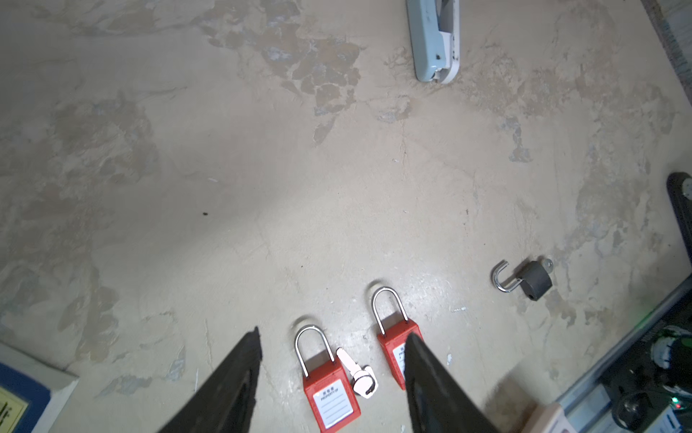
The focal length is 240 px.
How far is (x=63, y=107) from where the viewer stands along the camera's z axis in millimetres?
216

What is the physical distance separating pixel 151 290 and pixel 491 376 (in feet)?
1.16

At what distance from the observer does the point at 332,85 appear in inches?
10.30

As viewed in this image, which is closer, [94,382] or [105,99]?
[94,382]

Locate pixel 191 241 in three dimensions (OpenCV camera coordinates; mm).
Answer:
(-130, 28, 224)

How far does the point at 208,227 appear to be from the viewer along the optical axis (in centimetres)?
22.8

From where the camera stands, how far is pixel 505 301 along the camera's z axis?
0.905 feet

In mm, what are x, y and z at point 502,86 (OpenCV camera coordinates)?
(214, -143, 302)

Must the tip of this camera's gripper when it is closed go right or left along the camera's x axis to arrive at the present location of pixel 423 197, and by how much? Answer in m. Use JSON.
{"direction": "right", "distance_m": 0.102}

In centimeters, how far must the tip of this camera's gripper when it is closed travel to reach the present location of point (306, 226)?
15.6

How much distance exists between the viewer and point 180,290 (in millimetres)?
219

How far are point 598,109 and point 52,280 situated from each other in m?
0.63

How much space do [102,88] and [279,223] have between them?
19.9 cm

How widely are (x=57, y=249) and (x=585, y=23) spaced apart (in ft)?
2.17

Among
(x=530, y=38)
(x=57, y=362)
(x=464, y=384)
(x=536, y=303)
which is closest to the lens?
(x=57, y=362)

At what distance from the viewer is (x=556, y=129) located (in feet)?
1.02

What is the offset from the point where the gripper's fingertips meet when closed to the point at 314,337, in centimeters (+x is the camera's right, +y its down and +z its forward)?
(-1.7, 6.6, 14.2)

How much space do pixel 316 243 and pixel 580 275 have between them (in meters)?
0.33

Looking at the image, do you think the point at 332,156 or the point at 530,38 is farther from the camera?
the point at 530,38

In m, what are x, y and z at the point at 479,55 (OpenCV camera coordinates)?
(0.183, -0.178, 0.300)

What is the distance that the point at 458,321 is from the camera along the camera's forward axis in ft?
0.86

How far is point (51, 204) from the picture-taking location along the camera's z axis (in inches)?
8.19

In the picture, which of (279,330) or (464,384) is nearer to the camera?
(279,330)

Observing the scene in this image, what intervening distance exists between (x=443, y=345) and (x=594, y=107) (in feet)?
1.18

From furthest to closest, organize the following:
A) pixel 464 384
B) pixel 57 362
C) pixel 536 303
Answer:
pixel 536 303
pixel 464 384
pixel 57 362

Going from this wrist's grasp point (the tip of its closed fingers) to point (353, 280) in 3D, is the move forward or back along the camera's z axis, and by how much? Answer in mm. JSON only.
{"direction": "forward", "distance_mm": 153}

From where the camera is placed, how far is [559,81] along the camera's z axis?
31.9 centimetres
